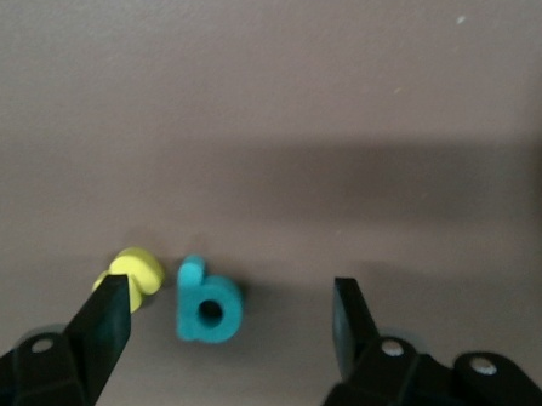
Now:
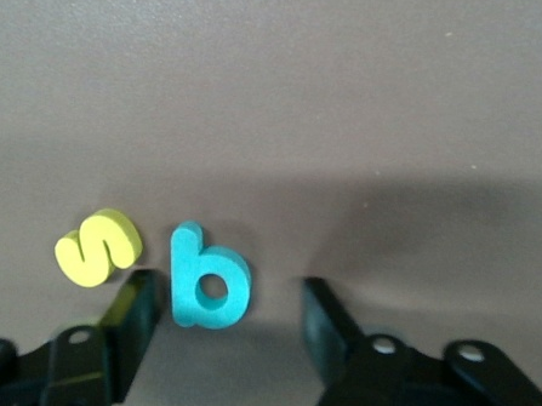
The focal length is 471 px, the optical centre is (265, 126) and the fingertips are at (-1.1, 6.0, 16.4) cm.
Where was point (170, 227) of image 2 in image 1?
[178, 261]
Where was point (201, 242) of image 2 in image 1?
[203, 274]
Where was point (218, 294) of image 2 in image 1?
[215, 314]
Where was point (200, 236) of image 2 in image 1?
[202, 270]
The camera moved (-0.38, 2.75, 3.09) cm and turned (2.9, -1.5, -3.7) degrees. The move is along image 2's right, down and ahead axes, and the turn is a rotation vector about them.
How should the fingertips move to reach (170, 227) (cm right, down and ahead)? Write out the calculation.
In image 1: (178, 261)
Lens distortion: small
With the camera's turn undone = (178, 261) rotated by (-2.9, 1.5, 3.7) degrees = (180, 281)
Disparity in y = 281 - 227 = 54 px
Pixels from centre = 281 - 126 = 155 px
Depth = (focal length * move down - pixels from centre * move ahead) / disparity = (471 * 2.75 - 155 * 3.09) / 54 = (1295.25 - 478.95) / 54 = 816.3 / 54 = 15.1 cm
Right of the camera = (x - centre x) * depth / focal length = (170 - 265) * 15.1 / 471 = -3.0 cm
Down from the camera = (y - centre y) * depth / focal length = (227 - 126) * 15.1 / 471 = 3.2 cm
From the fingertips = (right, down, depth) - fingertips = (-3.0, 3.2, 15.1) - (-1.1, 6.0, 16.4) = (-1.9, -2.8, -1.3) cm
Between the fingers? no
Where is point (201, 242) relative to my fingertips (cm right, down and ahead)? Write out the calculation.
In image 1: (203, 274)
Lens distortion: small
With the camera's turn undone = (203, 274) rotated by (-2.9, 1.5, 3.7) degrees = (204, 296)
Disparity in y = 296 - 242 = 54 px
Pixels from centre = 296 - 126 = 170 px
Depth = (focal length * move down - pixels from centre * move ahead) / disparity = (471 * 2.75 - 170 * 3.09) / 54 = (1295.25 - 525.3) / 54 = 769.95 / 54 = 14.3 cm
Right of the camera = (x - centre x) * depth / focal length = (201 - 265) * 14.3 / 471 = -1.9 cm
Down from the camera = (y - centre y) * depth / focal length = (242 - 126) * 14.3 / 471 = 3.5 cm
From the fingertips = (right, down, depth) - fingertips = (-1.9, 3.5, 14.3) - (-1.1, 6.0, 16.4) = (-0.8, -2.5, -2.1) cm
Between the fingers? no
